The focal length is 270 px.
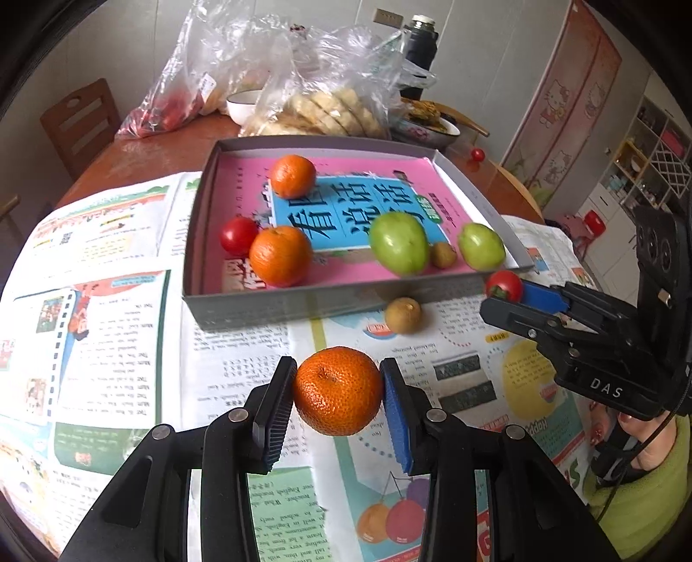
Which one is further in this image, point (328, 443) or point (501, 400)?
point (501, 400)

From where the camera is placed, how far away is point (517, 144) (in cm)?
123.6

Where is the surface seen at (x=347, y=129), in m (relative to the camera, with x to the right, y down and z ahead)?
(0.009, -0.212, 0.293)

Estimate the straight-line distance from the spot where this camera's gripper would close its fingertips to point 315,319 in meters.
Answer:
0.059

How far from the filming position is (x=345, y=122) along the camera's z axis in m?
0.286

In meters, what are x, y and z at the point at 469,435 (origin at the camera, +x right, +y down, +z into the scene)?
(0.039, 0.043, 0.066)

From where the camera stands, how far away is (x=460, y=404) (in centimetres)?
16.3

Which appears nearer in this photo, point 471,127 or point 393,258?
point 393,258

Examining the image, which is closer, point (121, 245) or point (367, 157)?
point (121, 245)

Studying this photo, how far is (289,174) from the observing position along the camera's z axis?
216 mm

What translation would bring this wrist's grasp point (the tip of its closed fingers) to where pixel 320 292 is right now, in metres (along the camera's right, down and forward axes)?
(-0.012, -0.037, 0.025)

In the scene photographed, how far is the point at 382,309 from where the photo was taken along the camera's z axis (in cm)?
19.9

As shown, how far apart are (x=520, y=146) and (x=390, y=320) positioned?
186.0 centimetres

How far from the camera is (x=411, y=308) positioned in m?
0.175

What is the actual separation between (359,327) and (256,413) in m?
0.117

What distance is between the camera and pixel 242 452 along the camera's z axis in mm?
66

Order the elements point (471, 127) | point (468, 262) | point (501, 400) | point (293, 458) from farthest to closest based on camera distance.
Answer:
point (471, 127) > point (468, 262) > point (501, 400) > point (293, 458)

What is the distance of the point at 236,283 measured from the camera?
176 mm

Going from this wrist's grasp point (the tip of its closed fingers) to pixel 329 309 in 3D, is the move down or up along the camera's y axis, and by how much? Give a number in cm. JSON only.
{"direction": "up", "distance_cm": 2.5}

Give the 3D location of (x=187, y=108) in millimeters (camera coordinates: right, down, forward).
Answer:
(-280, -343, 338)

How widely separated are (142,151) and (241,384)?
418 millimetres

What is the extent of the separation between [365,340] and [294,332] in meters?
0.049

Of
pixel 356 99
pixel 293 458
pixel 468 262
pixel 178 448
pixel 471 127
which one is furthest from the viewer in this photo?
pixel 471 127

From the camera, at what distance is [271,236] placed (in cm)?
16.2

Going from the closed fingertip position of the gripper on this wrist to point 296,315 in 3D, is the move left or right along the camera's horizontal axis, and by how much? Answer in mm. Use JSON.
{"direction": "left", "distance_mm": 28}

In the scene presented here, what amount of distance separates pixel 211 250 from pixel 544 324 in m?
0.233

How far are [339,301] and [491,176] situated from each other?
19.45 inches
